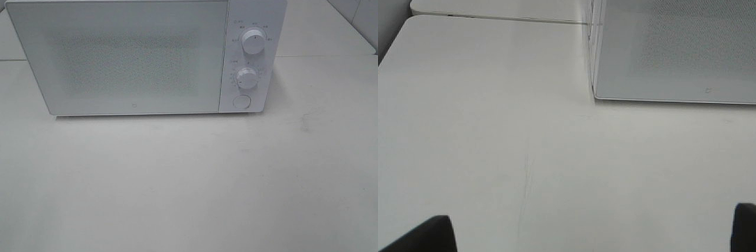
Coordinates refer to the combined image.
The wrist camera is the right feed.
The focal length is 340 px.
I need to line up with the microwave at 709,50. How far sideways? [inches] right by 6.1
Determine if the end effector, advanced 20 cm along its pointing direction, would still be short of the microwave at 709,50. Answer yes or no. yes
